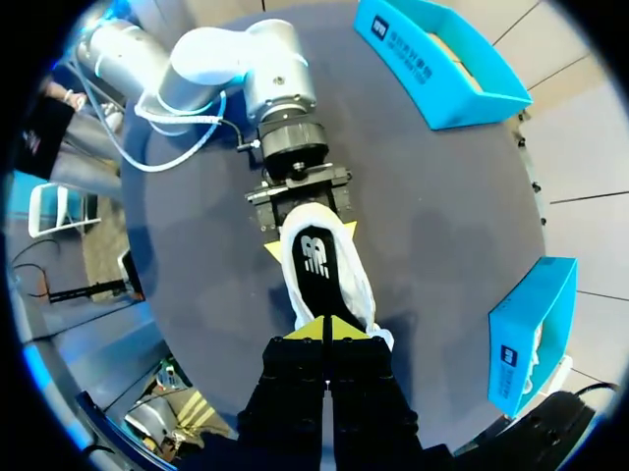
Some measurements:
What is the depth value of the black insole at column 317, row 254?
That's 266 mm.

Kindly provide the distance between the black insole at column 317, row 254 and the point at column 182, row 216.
Straight line: 242 mm.

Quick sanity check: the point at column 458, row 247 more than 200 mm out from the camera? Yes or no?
Yes

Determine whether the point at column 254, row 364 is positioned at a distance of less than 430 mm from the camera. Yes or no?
Yes

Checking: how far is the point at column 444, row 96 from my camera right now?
244 mm, roughly.

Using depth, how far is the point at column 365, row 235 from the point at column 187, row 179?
It comes to 317 mm.

